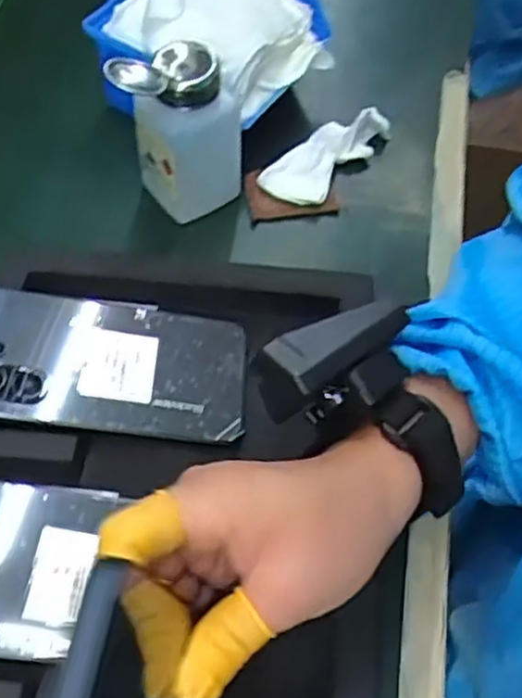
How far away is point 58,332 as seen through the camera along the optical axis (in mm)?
384

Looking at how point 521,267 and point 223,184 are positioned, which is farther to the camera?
point 223,184

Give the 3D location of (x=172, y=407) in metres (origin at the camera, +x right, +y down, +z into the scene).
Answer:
(-0.047, 0.031, 0.377)

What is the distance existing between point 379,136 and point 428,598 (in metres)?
0.326

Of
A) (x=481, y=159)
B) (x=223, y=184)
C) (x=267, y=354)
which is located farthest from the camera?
(x=481, y=159)

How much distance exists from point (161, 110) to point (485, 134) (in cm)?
90.4

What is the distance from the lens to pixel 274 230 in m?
0.481

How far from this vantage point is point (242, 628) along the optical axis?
0.245 metres

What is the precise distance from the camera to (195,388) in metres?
0.385

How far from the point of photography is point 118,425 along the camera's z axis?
0.362 m

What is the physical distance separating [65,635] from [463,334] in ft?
0.727

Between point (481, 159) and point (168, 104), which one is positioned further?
point (481, 159)

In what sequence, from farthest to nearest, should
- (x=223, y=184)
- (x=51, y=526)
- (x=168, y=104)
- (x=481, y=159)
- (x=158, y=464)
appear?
(x=481, y=159) > (x=223, y=184) > (x=168, y=104) > (x=158, y=464) > (x=51, y=526)

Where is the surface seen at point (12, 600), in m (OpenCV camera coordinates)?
(-0.112, 0.113, 0.312)

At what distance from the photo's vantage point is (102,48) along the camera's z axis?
0.495 m

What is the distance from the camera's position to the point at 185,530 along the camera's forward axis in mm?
236

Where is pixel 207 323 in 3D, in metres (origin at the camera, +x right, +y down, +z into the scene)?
(-0.031, -0.014, 0.409)

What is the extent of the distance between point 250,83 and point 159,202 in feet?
0.324

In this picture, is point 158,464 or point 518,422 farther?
point 158,464

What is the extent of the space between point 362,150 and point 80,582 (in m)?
0.347

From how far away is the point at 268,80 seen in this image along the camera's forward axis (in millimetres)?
487

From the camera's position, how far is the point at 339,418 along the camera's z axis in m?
0.298

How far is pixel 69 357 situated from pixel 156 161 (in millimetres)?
142
